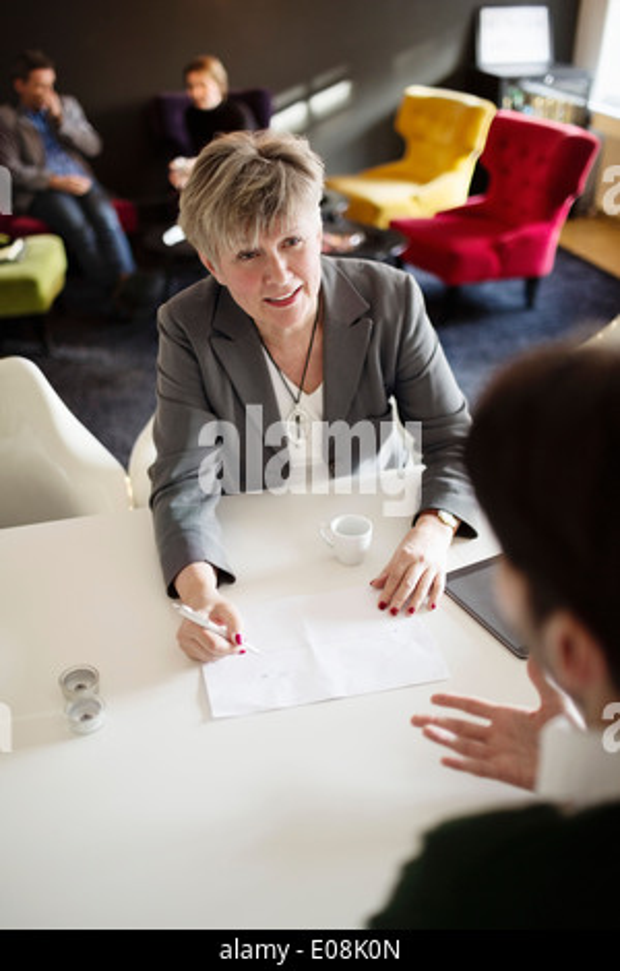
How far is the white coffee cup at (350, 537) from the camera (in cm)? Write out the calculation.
Edge pixels: (347, 514), (347, 566)
Actual size ≈ 8.6 cm
Size in the image = 566 − 514 = 52 px
Focal length ≈ 800 px
Distance from the camera = focal length × actual size ÷ size in the image = 800 × 8.6 ÷ 52 = 132.3 cm
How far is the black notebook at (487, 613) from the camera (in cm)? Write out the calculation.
Edge pixels: (489, 558), (522, 660)
Actual size ≈ 16.5 cm
Size in the image = √((522 − 489)² + (660 − 558)²) = 107 px
Distance from the camera = focal length × actual size ÷ size in the image = 800 × 16.5 ÷ 107 = 123.4 cm
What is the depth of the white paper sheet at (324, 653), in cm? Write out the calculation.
Edge pixels: (202, 671), (434, 631)
Actual size ≈ 33.3 cm
Size in the image = √((434 − 202)² + (671 − 631)²) = 235 px
Distance from the camera = focal length × actual size ÷ size in the image = 800 × 33.3 ÷ 235 = 113.4 cm
